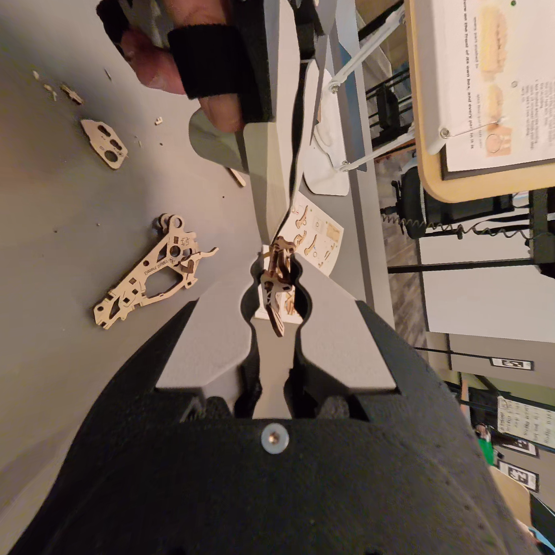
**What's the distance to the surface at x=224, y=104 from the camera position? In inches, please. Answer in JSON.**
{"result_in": 4.1}

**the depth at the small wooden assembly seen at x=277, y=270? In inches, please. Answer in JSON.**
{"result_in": 5.4}

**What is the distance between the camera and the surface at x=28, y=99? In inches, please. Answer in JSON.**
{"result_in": 5.5}

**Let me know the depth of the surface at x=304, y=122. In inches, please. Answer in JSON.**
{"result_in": 5.2}

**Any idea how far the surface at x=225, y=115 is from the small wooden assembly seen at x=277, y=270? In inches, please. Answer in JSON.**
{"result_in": 3.2}

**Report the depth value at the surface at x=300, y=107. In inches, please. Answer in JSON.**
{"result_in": 5.0}

